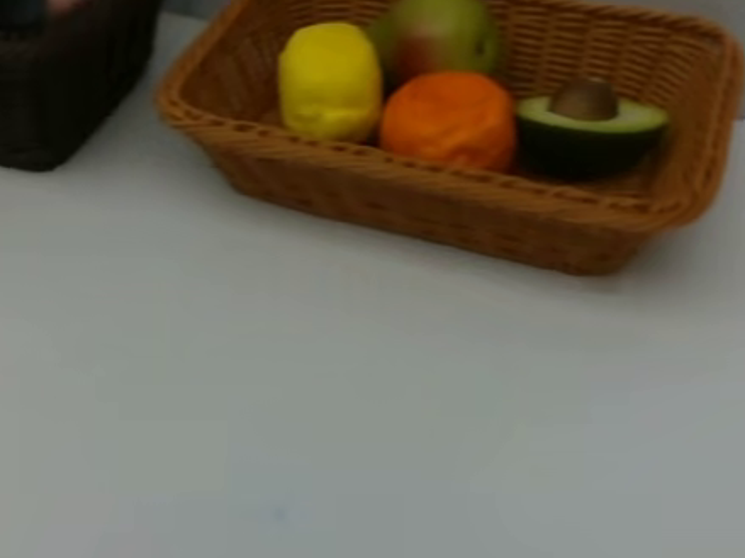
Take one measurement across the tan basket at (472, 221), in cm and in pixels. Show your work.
Real size ≈ 29.3 cm
Edges: (176, 60), (725, 163)
Apparent size = sqrt((725 - 176)^2 + (163 - 60)^2) = 559 px
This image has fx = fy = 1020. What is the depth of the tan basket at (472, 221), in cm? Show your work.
Depth = focal length * real size / apparent size = 1020 * 29.3 / 559 = 53.5 cm
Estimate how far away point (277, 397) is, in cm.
49.6
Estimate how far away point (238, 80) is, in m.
0.613
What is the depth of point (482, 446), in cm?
47.7
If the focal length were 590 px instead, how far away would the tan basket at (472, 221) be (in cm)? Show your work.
Depth = focal length * real size / apparent size = 590 * 29.3 / 559 = 30.9 cm
